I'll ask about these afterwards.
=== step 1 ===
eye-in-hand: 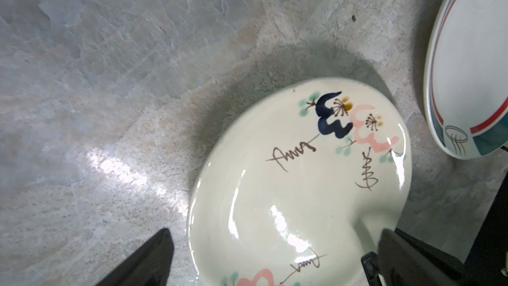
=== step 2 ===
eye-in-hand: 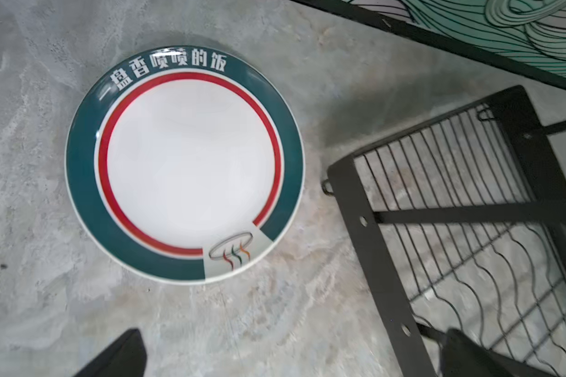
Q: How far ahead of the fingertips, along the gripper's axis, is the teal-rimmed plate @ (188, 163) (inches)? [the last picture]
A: About 7.7 in along the axis.
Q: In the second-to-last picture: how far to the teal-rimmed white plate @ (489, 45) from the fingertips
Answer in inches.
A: 11.4 in away.
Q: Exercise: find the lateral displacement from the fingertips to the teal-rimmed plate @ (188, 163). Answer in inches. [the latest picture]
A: Approximately 3.9 in to the left.
